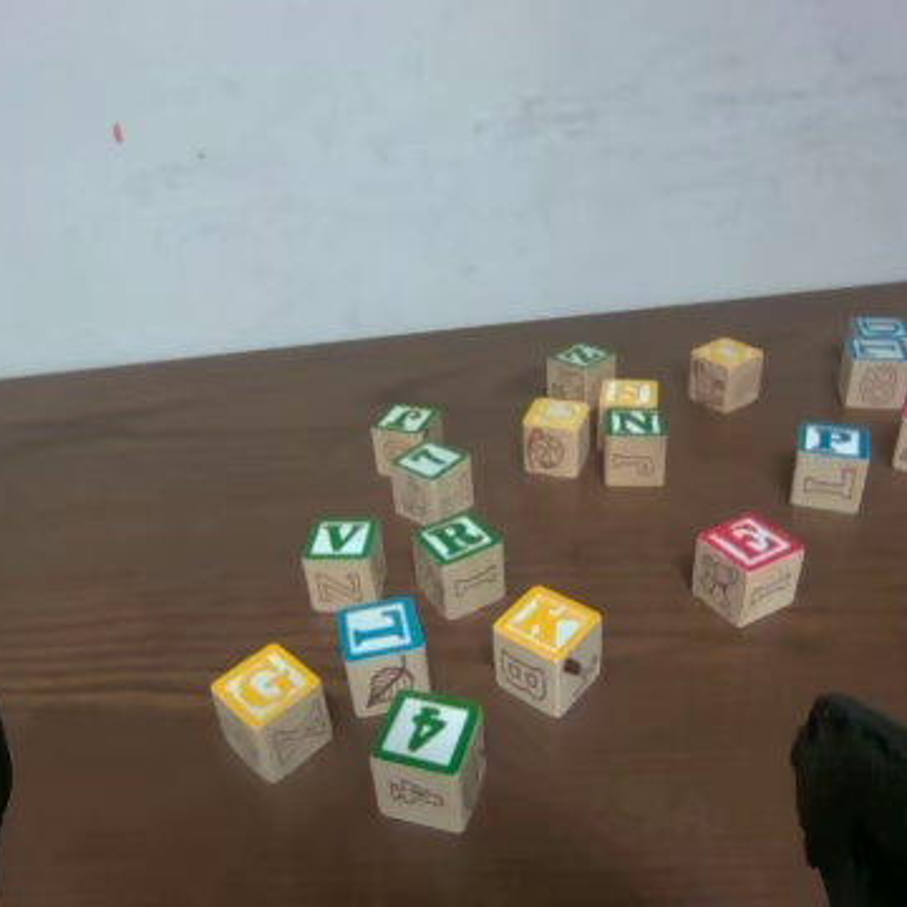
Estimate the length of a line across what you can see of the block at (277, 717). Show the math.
Real span ≈ 4.1 cm
Edge pixels: (239, 666), (307, 756)
Apparent span = √((307 − 239)² + (756 − 666)²) = 113 px
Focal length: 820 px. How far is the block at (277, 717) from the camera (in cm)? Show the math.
Depth = focal length × real span / apparent span = 820 × 4.1 / 113 = 29.8 cm
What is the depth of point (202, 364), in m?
0.615
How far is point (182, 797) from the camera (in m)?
0.289
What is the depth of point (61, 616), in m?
0.383
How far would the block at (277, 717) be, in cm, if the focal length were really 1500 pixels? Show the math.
Depth = focal length × real span / apparent span = 1500 × 4.1 / 113 = 54.4 cm
